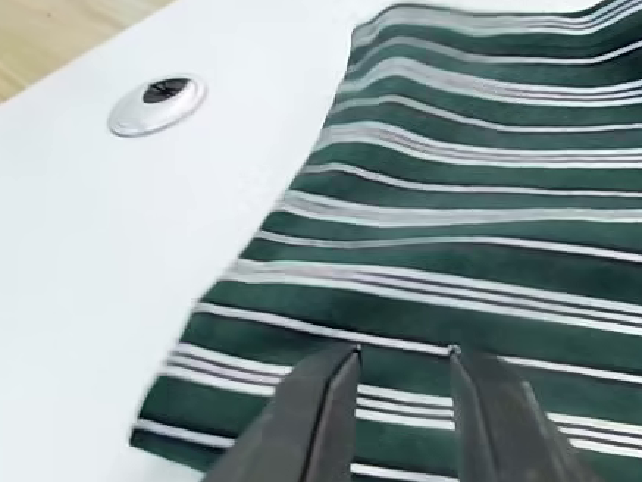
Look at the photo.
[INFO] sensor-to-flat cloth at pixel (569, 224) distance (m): 0.141
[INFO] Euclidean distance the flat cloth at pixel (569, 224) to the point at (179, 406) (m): 0.137
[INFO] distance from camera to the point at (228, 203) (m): 0.216
